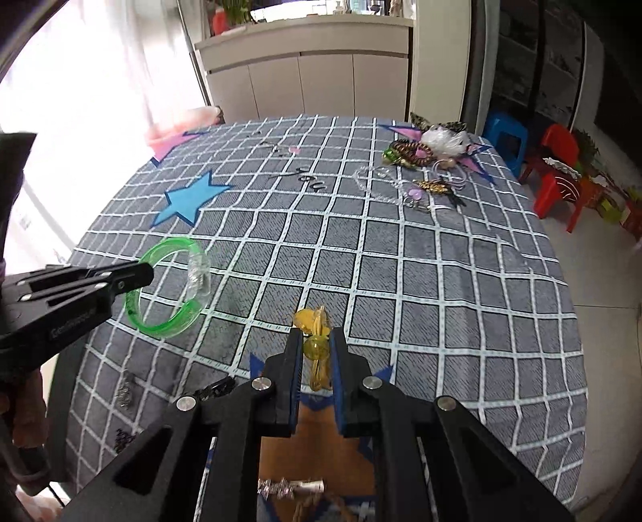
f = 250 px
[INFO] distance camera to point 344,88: 105 centimeters
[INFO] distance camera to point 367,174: 30 centimeters
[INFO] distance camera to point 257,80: 105 centimeters
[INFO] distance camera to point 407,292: 20 centimeters
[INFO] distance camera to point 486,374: 15 centimeters
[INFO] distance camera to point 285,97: 114 centimeters
